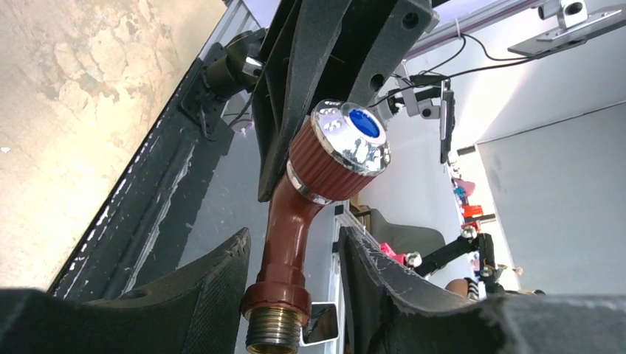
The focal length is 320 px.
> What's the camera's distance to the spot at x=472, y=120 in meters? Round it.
2.8 metres
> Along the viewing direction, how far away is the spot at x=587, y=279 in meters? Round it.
2.3 metres
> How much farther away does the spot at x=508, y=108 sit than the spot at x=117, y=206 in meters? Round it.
2.3 metres
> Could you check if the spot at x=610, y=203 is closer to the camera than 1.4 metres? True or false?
false
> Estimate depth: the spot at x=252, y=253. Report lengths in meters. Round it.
0.5 metres
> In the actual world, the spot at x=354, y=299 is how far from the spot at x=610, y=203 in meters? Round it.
3.2 metres
